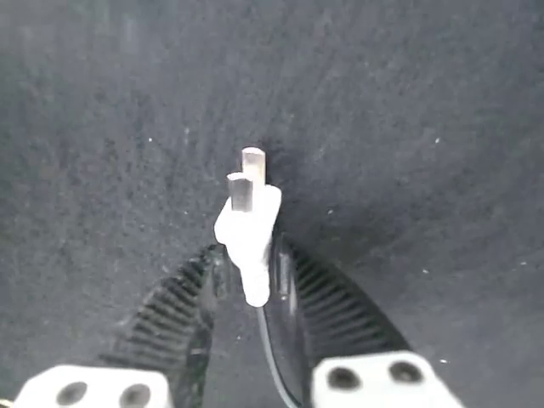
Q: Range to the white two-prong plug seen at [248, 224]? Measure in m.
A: Approximately 0.108 m
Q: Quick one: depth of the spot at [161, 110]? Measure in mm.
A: Approximately 104 mm
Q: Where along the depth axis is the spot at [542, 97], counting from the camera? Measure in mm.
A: Approximately 98 mm
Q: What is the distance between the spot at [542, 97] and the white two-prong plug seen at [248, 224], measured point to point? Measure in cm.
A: Approximately 8.3 cm
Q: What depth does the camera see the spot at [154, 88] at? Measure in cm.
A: Approximately 10.1 cm
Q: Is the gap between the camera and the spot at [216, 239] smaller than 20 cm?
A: Yes
